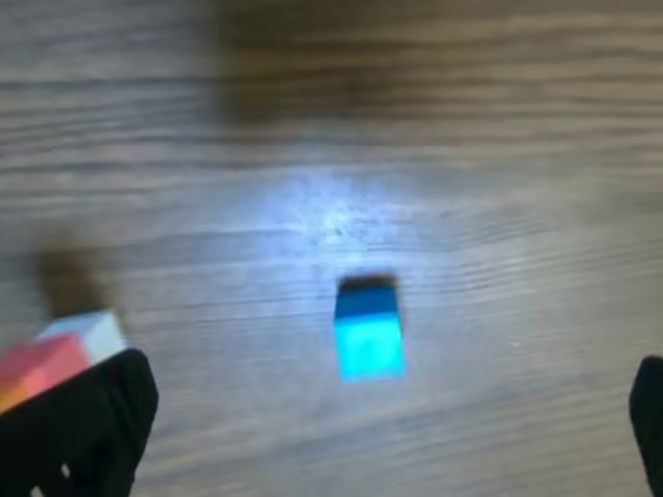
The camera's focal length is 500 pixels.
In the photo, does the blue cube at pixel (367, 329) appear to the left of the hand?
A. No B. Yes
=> B. Yes
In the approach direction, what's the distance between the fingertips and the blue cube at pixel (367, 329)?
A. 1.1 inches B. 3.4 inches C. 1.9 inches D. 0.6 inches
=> B. 3.4 inches
